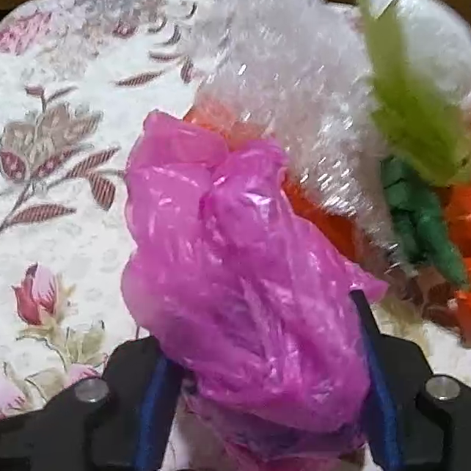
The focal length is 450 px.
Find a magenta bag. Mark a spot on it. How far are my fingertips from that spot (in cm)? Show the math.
Where the fingertips would meet: pixel (266, 312), depth ≈ 13.1 cm
Magenta bag: pixel (235, 284), depth ≈ 9.0 cm
Ahead = object depth - fingertip depth = 9.0 - 13.1 = -4.1 cm
Right of the fingertips ≈ -0.6 cm
Down from the fingertips ≈ -1.7 cm
Distance = √(ahead² + right² + down²) = √((-4.1)² + (-0.6)² + (-1.7)²) = 4.5 cm
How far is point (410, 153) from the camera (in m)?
0.169
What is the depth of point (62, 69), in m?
0.330
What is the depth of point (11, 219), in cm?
21.3
